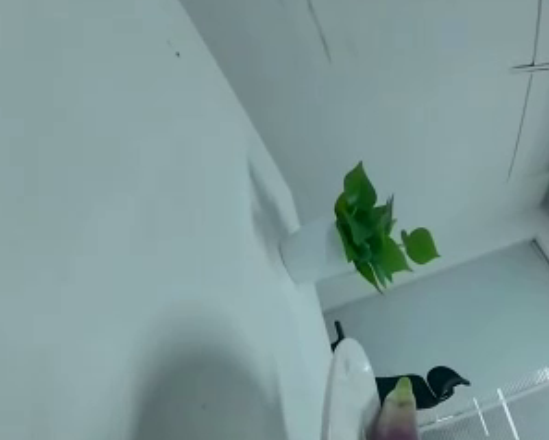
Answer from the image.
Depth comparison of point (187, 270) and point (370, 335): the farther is point (370, 335).
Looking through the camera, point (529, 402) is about 4 feet away.
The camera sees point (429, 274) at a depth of 7 feet.
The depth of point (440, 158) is 5 feet.
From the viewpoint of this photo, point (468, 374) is 5 feet away.
